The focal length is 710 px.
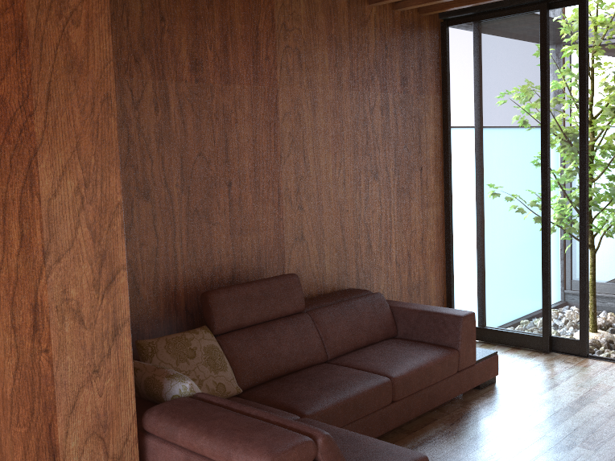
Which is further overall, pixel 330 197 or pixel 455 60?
pixel 455 60

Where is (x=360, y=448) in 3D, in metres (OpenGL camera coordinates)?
(0.19, -0.79, -2.59)

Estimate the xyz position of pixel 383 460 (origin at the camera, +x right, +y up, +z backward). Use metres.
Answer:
(0.26, -0.80, -2.49)

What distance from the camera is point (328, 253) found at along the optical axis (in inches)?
168

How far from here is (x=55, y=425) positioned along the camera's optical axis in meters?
2.09

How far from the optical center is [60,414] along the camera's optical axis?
2.10 m

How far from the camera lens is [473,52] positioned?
494 centimetres

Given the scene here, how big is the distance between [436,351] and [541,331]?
1332 mm

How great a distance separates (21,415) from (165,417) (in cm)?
47

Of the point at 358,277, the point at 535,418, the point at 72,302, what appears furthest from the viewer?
the point at 358,277

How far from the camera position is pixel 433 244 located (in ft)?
16.8

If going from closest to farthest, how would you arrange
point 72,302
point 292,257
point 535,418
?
point 72,302, point 535,418, point 292,257

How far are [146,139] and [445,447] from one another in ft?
6.54

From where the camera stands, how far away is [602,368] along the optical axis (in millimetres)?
4442

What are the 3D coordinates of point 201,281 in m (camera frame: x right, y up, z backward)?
(-0.53, -0.25, -3.56)

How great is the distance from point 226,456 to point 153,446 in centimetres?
38

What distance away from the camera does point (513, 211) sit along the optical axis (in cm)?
488

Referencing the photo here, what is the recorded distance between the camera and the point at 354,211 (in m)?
4.45

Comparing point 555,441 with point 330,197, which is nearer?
point 555,441

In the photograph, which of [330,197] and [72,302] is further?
[330,197]

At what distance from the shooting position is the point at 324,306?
3.95 m

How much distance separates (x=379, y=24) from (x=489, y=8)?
2.66ft

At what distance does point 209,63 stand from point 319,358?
1.59 m
